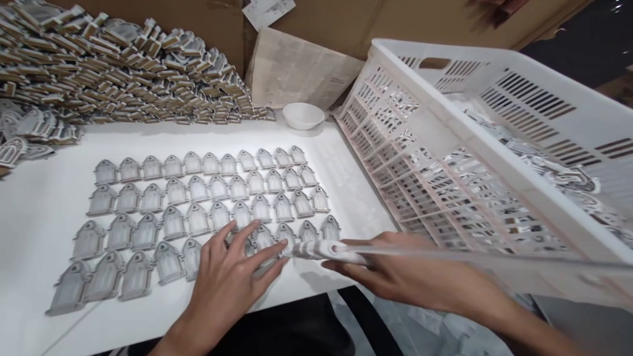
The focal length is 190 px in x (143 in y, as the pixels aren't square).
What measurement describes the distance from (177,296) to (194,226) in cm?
12.6

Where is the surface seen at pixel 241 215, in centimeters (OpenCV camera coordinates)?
(-14.2, 9.3, 34.5)

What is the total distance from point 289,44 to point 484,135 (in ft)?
1.340

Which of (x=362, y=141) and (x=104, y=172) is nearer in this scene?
(x=104, y=172)

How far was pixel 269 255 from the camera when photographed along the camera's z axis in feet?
0.935

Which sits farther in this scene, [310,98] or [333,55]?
[310,98]

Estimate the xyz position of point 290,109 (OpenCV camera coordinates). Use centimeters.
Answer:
(-7.4, -24.7, 51.7)

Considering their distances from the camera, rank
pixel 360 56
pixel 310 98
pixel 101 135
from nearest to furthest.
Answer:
pixel 101 135 < pixel 360 56 < pixel 310 98

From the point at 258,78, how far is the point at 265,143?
196mm

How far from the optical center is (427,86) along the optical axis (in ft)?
1.023

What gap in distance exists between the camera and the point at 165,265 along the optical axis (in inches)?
10.34

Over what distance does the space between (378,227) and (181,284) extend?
0.362 meters

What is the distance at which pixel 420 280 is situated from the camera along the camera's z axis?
8.02 inches

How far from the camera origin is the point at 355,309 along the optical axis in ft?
1.393

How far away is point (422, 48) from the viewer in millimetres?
453

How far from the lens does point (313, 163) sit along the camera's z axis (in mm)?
480

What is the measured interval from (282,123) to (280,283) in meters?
0.497

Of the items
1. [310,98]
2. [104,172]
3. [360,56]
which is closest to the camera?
[104,172]

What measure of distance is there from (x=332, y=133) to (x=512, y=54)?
44.1 cm

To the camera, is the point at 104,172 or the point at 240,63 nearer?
the point at 104,172

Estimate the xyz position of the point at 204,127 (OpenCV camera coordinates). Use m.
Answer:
(-0.289, -0.173, 0.455)

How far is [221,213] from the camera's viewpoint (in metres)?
0.335

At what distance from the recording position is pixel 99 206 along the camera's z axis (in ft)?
0.922
